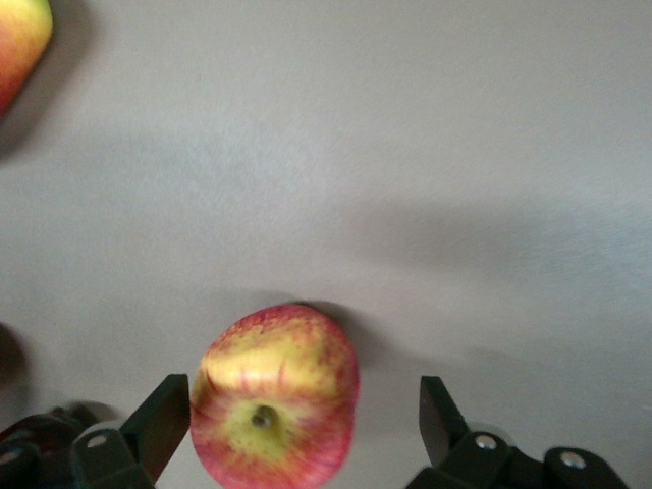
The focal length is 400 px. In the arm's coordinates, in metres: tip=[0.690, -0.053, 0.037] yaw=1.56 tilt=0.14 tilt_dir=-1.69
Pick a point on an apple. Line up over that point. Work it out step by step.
Apple: at (277, 384)
Going straight down, the gripper lands at: (304, 398)
Error right in the picture ≈ -0.005 m
Error up in the picture ≈ 0.015 m
Picture right, in the arm's axes = (cos(yaw), sin(yaw)) = (cos(1.56), sin(1.56)) = (0.011, 1.000)
Picture up, in the arm's axes = (-sin(yaw), cos(yaw)) = (-1.000, 0.011)
Move = error right × picture right + error up × picture up = -0.005 × (0.011, 1.000) + 0.015 × (-1.000, 0.011) = (-0.015, -0.005) m
New position = tip + move = (0.690, -0.053) + (-0.015, -0.005) = (0.675, -0.058) m
Length of the move = √((-0.015)² + (-0.005)²) = 0.016 m
Lined up before the move (within 0.02 m)? 0.016 < 0.02, so yes
